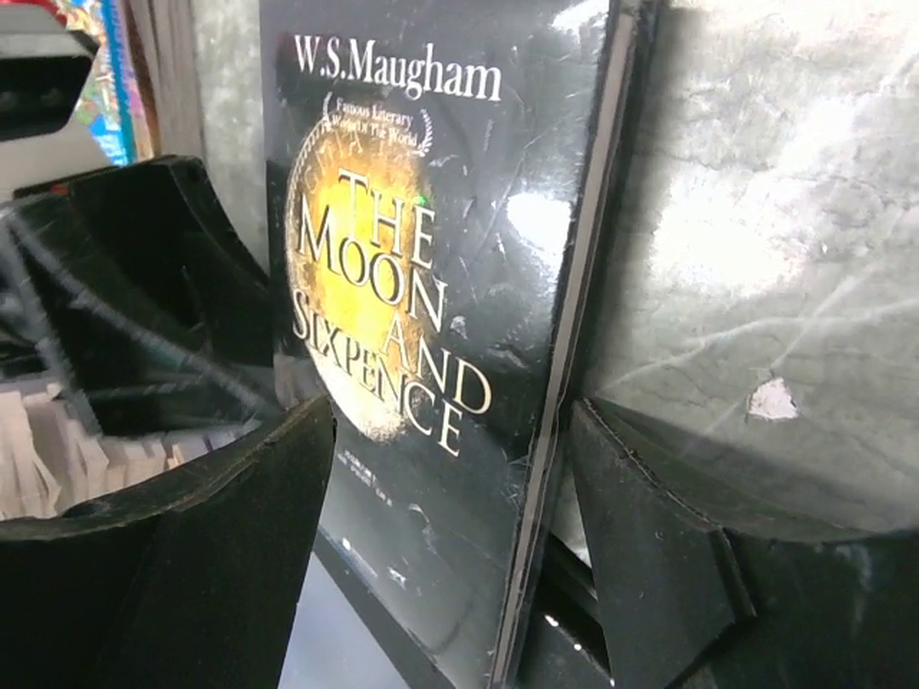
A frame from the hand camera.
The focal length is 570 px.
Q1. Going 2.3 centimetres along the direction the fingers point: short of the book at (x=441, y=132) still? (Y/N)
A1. Y

